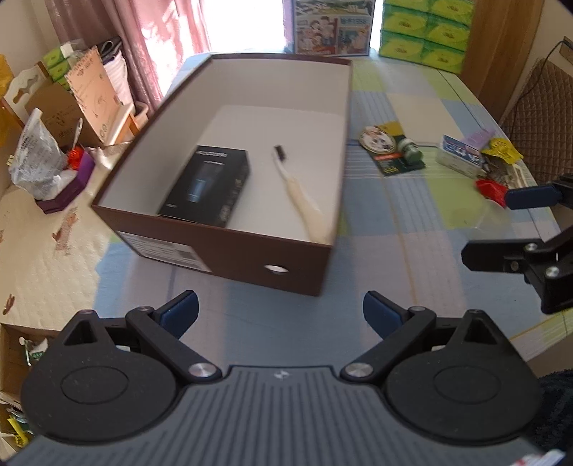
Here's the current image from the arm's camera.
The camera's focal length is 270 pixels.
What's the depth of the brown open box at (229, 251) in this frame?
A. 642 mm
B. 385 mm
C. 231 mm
C.

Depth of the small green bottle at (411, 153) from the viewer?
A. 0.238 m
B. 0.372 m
B.

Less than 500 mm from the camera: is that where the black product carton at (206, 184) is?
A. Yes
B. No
A.

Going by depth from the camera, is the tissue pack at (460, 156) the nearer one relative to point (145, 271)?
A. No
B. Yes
A.

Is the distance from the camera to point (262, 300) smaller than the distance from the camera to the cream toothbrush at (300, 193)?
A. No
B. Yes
B.

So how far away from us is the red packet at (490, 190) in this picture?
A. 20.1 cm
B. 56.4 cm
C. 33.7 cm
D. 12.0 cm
C.

